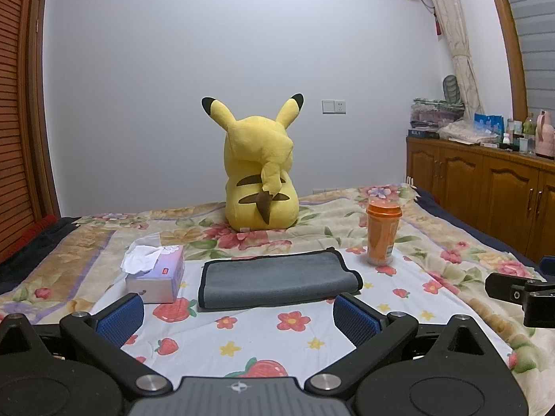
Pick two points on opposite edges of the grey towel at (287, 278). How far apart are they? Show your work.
Actual span ~ 30.5 cm
Opposite edges: (199, 288), (356, 271)
Span in pixels = sqrt((356 - 199)**2 + (288 - 271)**2) = 158 px
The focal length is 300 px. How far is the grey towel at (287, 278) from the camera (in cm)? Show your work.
Depth = focal length * actual span / span in pixels = 300 * 30.5 / 158 = 57.9 cm
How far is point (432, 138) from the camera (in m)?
1.620
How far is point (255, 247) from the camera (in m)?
0.804
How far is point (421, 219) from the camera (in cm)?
91.6
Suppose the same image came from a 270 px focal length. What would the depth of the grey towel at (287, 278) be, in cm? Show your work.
Depth = focal length * actual span / span in pixels = 270 * 30.5 / 158 = 52.1 cm
